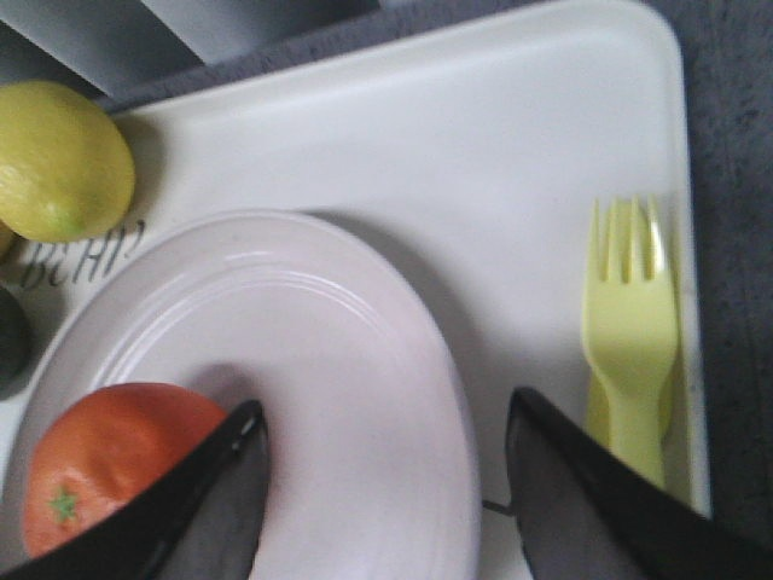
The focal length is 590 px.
Q1. With pixel x increasing to the right, is the image centre's x minus the yellow lemon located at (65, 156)'s x-coordinate negative or positive?
A1. Positive.

Q2. If you ran np.flipud on the photo, which side would the yellow lemon appear on, left or right?
A2. Left.

Q3. If this photo were printed on thin paper and viewed from the front, which side would the plate located at (269, 307) be on, right or left?
A3. Left.

